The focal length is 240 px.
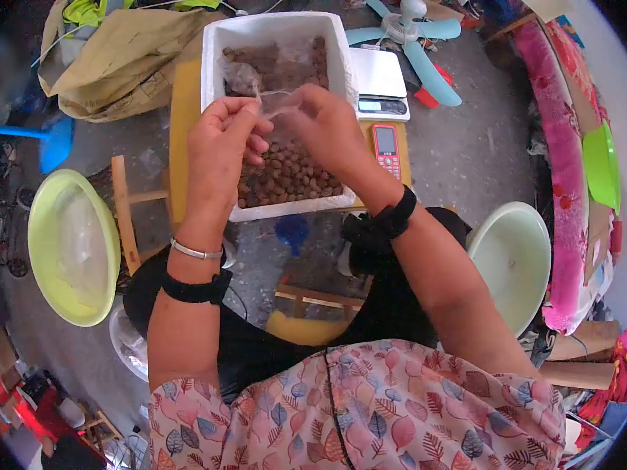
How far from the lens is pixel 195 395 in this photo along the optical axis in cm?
20.3

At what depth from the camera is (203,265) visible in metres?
0.23

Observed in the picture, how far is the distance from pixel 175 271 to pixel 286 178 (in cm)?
25.3

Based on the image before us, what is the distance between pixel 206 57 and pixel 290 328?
0.51m

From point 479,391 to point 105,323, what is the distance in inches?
41.13

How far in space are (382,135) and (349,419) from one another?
1.631 ft

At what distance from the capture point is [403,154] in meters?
0.47

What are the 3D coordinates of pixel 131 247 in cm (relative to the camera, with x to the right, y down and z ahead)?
(-39.2, 2.7, 40.8)

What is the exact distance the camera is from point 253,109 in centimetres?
22.8

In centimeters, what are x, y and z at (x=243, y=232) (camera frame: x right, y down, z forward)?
(-22.9, -0.9, 76.1)

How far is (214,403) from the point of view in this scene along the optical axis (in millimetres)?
211

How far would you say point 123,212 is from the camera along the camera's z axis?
392 millimetres

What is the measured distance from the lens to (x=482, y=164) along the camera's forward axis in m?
0.88

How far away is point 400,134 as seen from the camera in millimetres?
471

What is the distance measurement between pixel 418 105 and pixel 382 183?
779 millimetres

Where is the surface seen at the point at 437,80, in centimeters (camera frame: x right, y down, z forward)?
(42.1, -51.9, 60.5)

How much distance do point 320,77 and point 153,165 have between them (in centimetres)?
65.1

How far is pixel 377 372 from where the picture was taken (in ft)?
0.86
